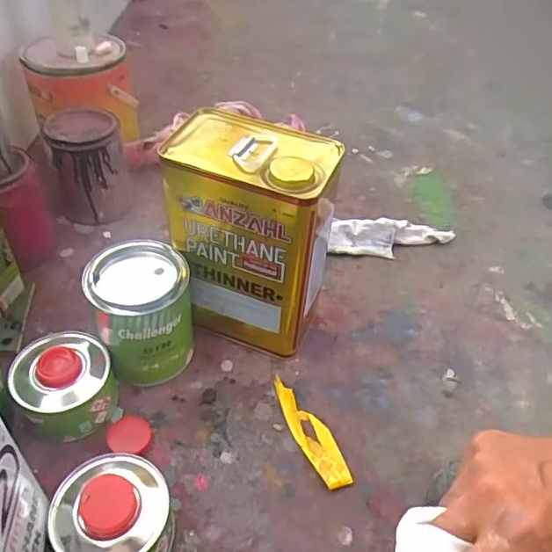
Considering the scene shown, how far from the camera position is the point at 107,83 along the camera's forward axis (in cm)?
88.4

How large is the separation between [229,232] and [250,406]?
20.9 cm

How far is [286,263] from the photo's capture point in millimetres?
564

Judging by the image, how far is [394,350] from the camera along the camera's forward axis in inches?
27.33

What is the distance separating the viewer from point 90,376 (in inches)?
23.72

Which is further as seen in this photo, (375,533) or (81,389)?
(81,389)

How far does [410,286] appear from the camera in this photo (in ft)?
2.542

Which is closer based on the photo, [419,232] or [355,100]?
[419,232]

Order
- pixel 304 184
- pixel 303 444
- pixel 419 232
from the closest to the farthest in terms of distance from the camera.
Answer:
pixel 304 184
pixel 303 444
pixel 419 232

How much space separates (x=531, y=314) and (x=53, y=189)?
72.0 centimetres

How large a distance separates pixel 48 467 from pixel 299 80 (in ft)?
3.270

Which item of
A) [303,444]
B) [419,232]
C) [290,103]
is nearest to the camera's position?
[303,444]

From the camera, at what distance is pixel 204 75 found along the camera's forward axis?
1269mm

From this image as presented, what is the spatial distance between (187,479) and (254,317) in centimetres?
19.1

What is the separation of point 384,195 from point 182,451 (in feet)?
1.833

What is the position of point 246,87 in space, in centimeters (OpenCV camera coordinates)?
(-6.8, -43.6, 126.1)

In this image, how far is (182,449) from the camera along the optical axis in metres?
0.591

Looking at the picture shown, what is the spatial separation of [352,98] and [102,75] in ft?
1.844

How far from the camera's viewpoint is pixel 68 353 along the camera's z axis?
58.5cm

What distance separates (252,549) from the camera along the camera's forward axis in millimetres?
522

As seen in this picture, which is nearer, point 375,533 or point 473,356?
point 375,533

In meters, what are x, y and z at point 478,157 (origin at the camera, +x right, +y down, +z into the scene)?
(0.384, -0.224, 1.033)

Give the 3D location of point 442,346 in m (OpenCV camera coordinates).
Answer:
(0.215, 0.091, 0.702)
